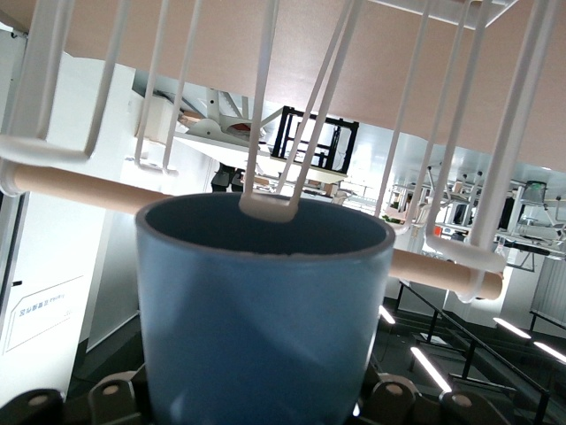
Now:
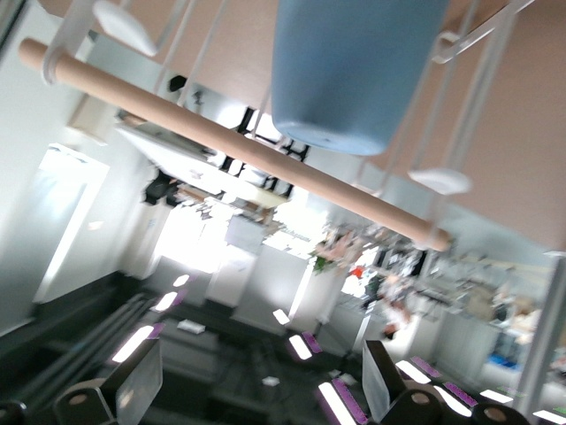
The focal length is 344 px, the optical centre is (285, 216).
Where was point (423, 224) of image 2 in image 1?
[466, 273]
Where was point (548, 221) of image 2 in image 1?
out of view
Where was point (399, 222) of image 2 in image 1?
[433, 276]
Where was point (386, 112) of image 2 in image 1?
moved
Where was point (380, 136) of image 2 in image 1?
moved
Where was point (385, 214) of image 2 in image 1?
[413, 270]
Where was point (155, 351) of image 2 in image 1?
on the gripper
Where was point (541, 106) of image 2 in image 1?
out of view
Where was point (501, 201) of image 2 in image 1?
out of view
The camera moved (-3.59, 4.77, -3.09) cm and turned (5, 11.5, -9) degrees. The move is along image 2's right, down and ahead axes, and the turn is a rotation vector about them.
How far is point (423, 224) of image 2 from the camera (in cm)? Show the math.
Match in image 1: (466, 273)
Lens distortion: small
Corrected for the turn = (466, 273) rotated by (-5, -11.5, 9) degrees = (376, 320)
Shift in y = 320 - 224 = 96 px
Pixels from centre = 320 - 216 = 104 px
Depth = (focal length · move down - pixels from centre · move ahead) / shift = (344 · 4.77 - 104 · (-3.09)) / 96 = (1640.88 - (-321.36)) / 96 = 1962.24 / 96 = 20.4 cm
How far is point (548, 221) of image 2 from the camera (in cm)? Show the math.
Match in image 1: out of view, so can't triangulate
Depth ≈ 58.5 cm
